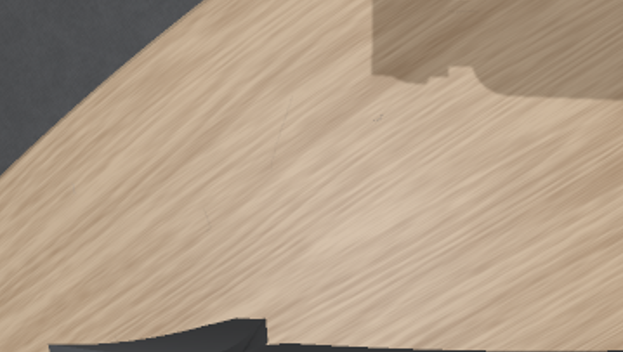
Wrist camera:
Relative to the spot at pixel (419, 71), the spot at pixel (33, 110) is further back by 45.0 in.
The distance from the camera to the spot at pixel (542, 337) is 11.2 in.
A string stretched from the spot at pixel (236, 203) to the spot at pixel (294, 325) would measure 2.4 in.
The direct distance between the spot at pixel (419, 71) and the spot at pixel (33, 110) works out to 51.7 in.
The spot at pixel (294, 325) sits 12.3 in from the camera.
Along the camera's viewing axis, the spot at pixel (236, 203) is 12.0 in out.
